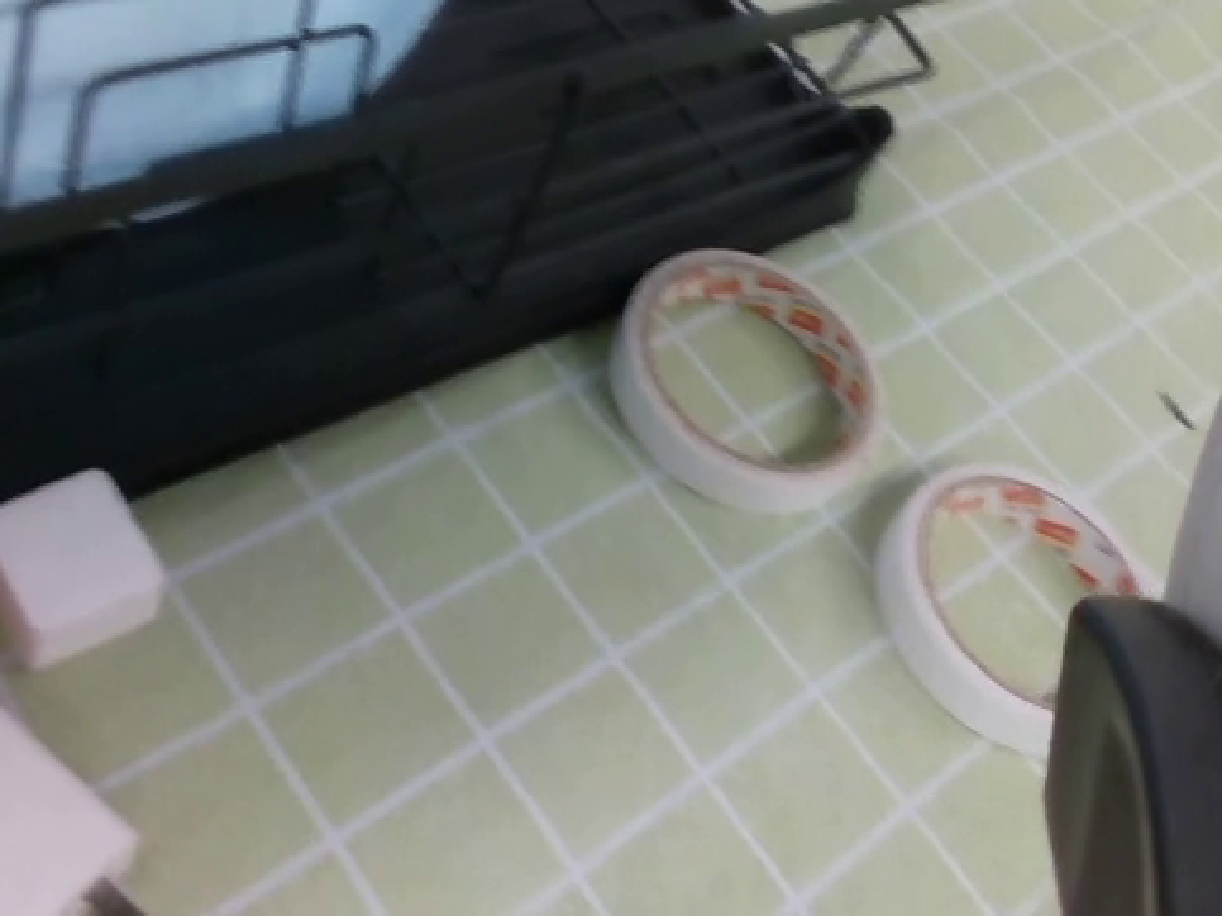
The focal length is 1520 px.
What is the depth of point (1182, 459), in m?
0.570
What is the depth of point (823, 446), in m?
0.509
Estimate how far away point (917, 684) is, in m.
0.464
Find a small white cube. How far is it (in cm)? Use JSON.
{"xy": [72, 573], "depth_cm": 36.8}
